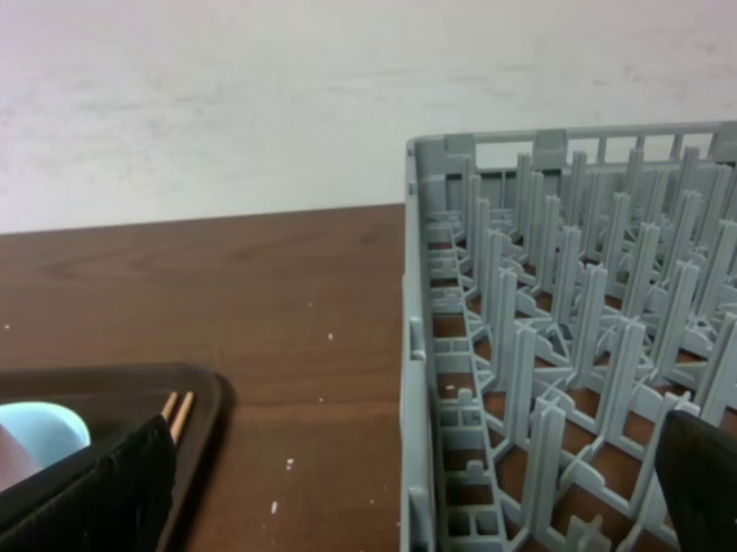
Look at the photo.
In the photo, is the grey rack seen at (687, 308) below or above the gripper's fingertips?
above
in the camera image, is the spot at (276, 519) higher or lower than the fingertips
lower
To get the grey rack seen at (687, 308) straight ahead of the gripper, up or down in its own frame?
down
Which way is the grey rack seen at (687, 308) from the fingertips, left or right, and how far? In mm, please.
right by 171 millimeters
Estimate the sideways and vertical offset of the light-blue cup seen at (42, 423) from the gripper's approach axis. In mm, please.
left by 200 millimeters; down by 117 millimeters
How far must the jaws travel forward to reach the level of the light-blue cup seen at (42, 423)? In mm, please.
140 millimeters
